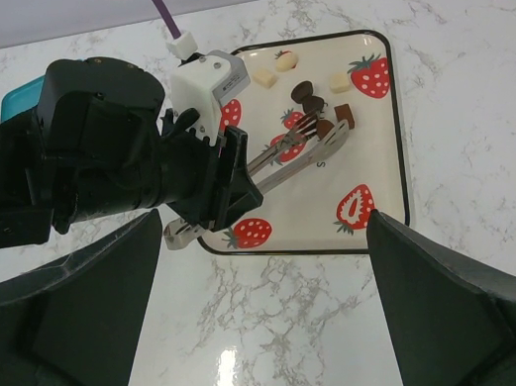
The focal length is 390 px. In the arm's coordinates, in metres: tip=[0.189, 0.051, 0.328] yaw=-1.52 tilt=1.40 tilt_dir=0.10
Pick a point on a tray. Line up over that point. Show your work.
Tray: pixel (315, 214)
Where the gripper would land: (341, 330)
Error right in the picture: about -0.019 m
Error up in the picture: about 0.137 m
Picture right, in the arm's axes = (cos(yaw), sin(yaw)) = (cos(-1.52), sin(-1.52)) = (0.051, -0.999)
Picture up, in the arm's axes = (-sin(yaw), cos(yaw)) = (0.999, 0.051)
Move = error right * picture right + error up * picture up = -0.019 * (0.051, -0.999) + 0.137 * (0.999, 0.051) = (0.136, 0.026) m
Target = tip + move = (0.189, 0.051) + (0.136, 0.026) = (0.325, 0.077) m
Distance to move = sqrt(0.136^2 + 0.026^2) = 0.138 m
Lined up before moving (within 0.02 m)? 0.138 >= 0.02, so no
